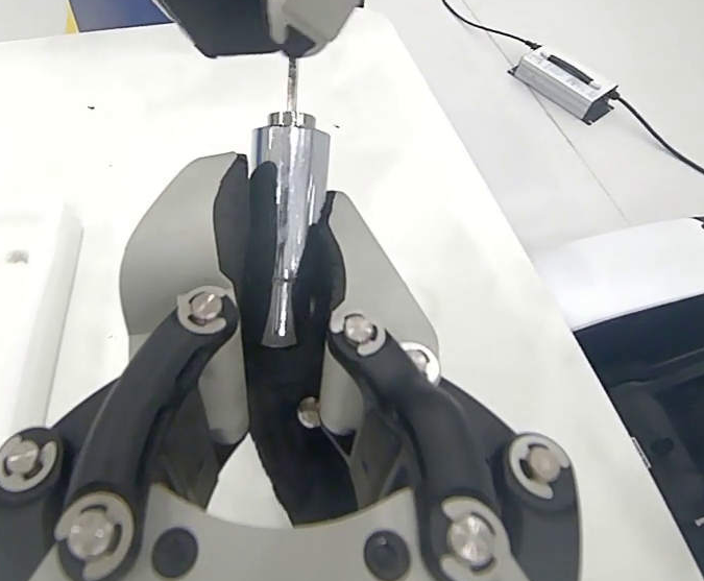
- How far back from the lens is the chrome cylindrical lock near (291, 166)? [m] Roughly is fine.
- The camera is 0.11 metres from the chrome cylindrical lock near (291, 166).
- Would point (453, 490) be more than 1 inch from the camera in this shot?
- yes
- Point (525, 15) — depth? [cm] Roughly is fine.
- I'd estimate 176 centimetres.
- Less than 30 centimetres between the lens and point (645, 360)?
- no
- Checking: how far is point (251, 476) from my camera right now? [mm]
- Point (251, 476) sits about 325 millimetres away.
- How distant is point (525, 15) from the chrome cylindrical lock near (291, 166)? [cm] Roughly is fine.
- Straight line: 203 centimetres.
